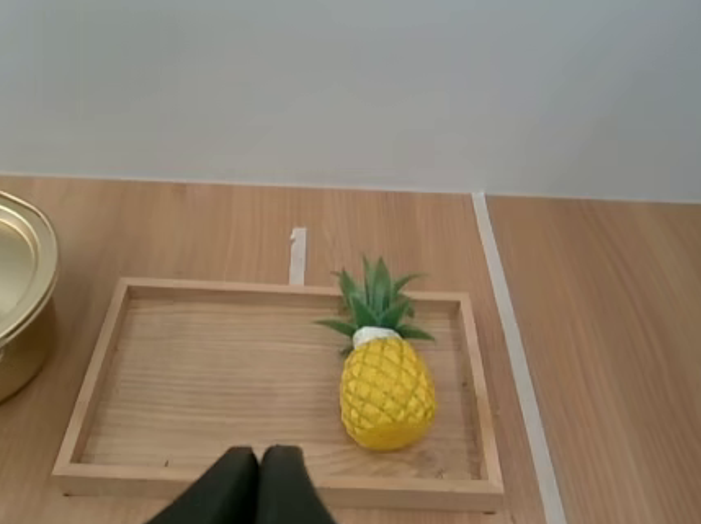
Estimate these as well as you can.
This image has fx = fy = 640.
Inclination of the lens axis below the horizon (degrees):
44
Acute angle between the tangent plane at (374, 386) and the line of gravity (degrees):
65
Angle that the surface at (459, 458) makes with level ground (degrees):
0
